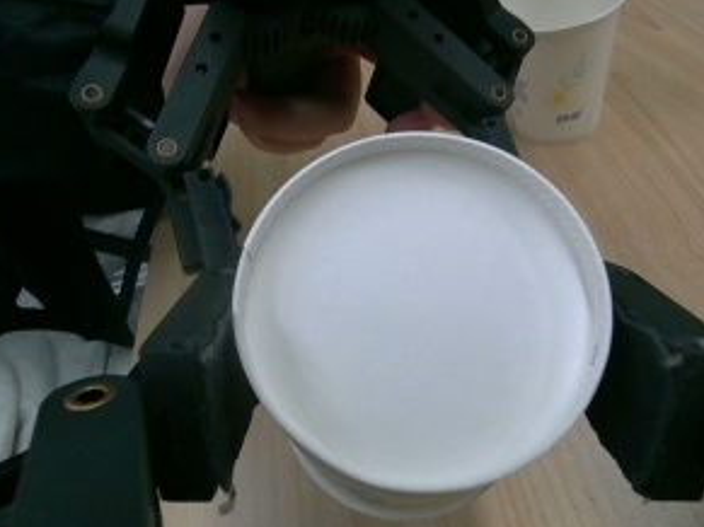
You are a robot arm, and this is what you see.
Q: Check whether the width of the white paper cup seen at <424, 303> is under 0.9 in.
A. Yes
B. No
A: B
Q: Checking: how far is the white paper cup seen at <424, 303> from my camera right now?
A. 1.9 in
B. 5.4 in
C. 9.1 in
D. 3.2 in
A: D
